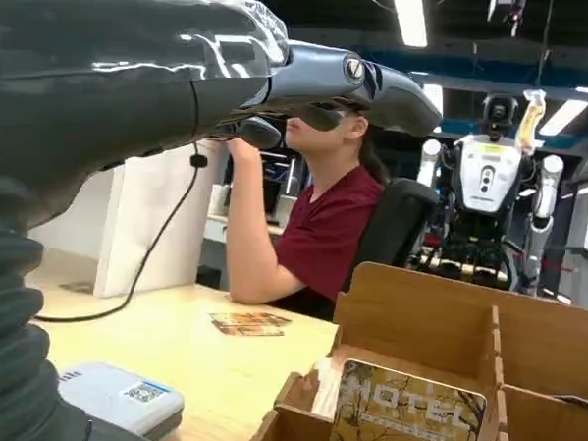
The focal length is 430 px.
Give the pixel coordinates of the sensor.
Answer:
(120, 399)

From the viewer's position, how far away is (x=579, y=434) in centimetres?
17.3

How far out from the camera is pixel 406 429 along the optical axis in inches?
5.58

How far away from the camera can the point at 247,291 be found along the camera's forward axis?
0.644 meters

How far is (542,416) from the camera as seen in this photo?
0.582 ft

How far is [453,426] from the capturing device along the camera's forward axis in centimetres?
13.6

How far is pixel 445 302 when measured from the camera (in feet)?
0.964

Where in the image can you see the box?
(536, 342)
